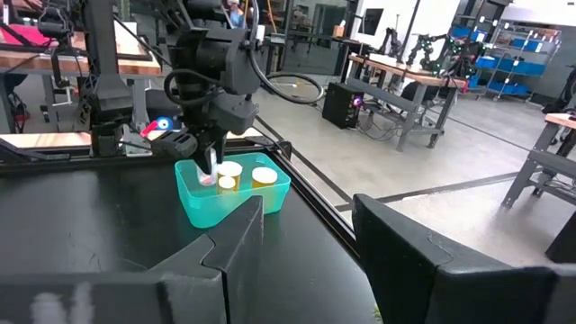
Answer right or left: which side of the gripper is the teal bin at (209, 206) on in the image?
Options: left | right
left
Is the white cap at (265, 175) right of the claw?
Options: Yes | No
No
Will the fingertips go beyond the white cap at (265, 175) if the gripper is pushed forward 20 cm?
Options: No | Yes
No
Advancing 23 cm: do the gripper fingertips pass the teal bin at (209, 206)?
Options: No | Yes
No
